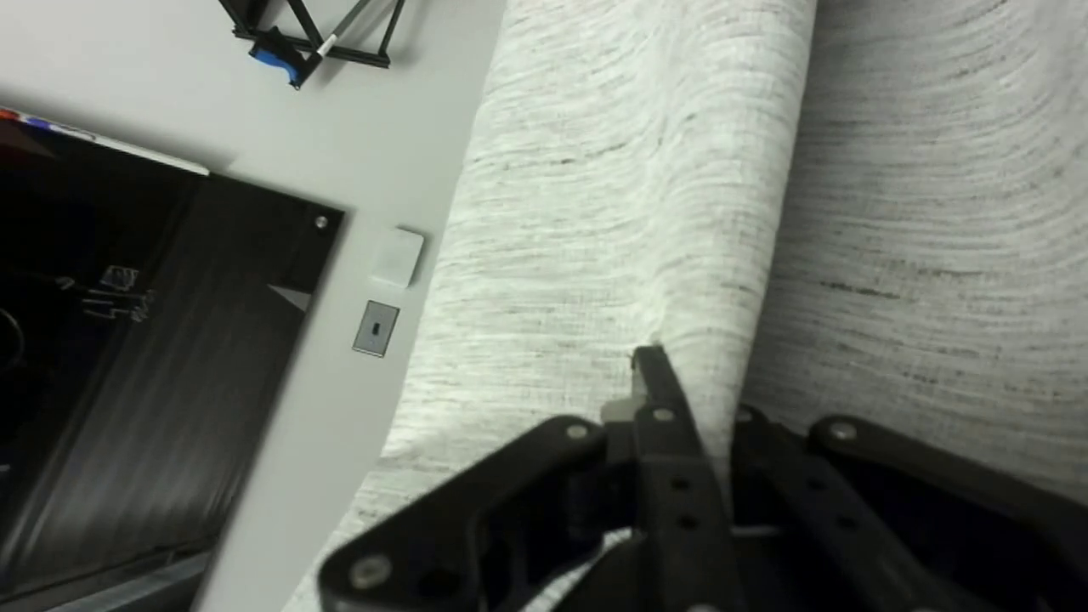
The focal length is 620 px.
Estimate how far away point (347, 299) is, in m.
1.363
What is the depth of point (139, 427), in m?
1.251
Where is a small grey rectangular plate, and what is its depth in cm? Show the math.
Pixel: (379, 317)
Edge pixels: (367, 353), (383, 305)
Span in pixels = √((383 - 367)² + (353 - 305)²) = 51 px
True span ≈ 11.0 cm
Distance from the camera = focal length × true span / span in pixels = 620 × 11.0 / 51 = 133.7 cm
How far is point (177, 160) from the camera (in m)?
1.381
